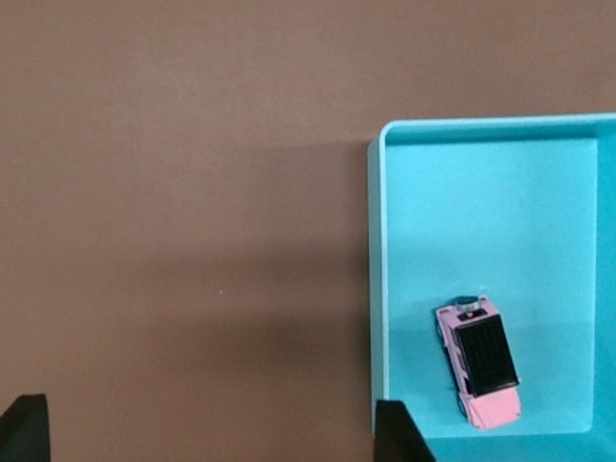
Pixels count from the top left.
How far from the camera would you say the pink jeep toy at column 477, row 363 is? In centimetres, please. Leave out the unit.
51.5
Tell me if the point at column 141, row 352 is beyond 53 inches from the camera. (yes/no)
no
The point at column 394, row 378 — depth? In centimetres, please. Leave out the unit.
56.5
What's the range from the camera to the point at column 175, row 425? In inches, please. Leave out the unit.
21.7
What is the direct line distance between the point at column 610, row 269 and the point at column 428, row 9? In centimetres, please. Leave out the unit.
29.8
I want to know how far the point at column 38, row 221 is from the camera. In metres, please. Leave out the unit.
0.518
